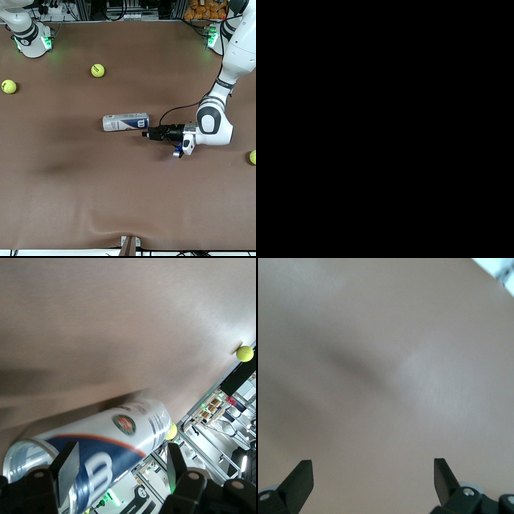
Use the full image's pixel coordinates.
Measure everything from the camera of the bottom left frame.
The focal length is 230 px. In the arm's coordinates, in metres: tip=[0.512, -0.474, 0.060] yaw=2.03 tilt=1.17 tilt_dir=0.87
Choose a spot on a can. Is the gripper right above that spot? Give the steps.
Can: pixel (123, 428)
Spot straight below the gripper: (67, 397)
Gap right in the picture ≈ 0.023 m
Gap up in the picture ≈ -0.049 m
Picture right, in the arm's axes = (cos(yaw), sin(yaw)) = (cos(2.03), sin(2.03)) = (-0.443, 0.896)
Picture up, in the arm's axes = (-sin(yaw), cos(yaw)) = (-0.896, -0.443)
Move = gap right * picture right + gap up * picture up = 0.023 * (-0.443, 0.896) + (-0.049) * (-0.896, -0.443) = (0.034, 0.042) m
Target = tip + move = (0.512, -0.474) + (0.034, 0.042) = (0.546, -0.432) m
Length of the move = sqrt(0.034^2 + 0.042^2) = 0.054 m
Lined up (within 0.02 m)? 0.054 >= 0.02, so no
